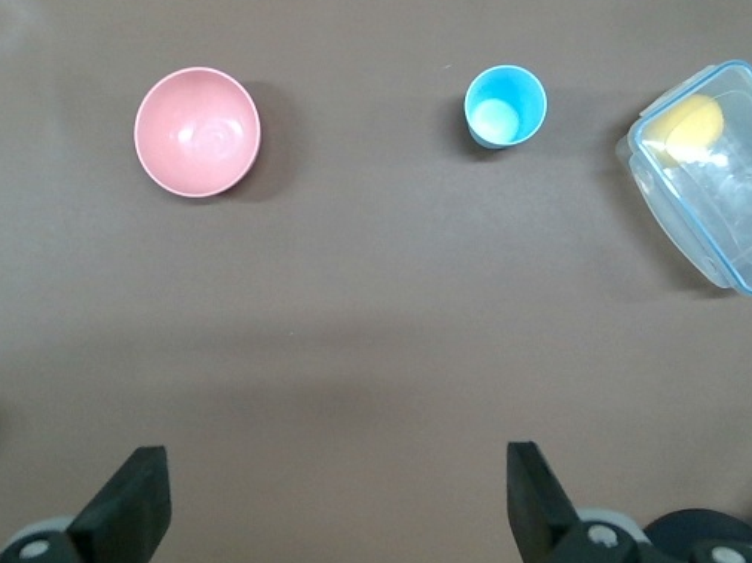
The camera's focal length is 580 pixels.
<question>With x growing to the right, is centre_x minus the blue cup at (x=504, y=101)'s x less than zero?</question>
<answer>yes</answer>
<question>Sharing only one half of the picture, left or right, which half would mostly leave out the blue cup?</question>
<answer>left</answer>
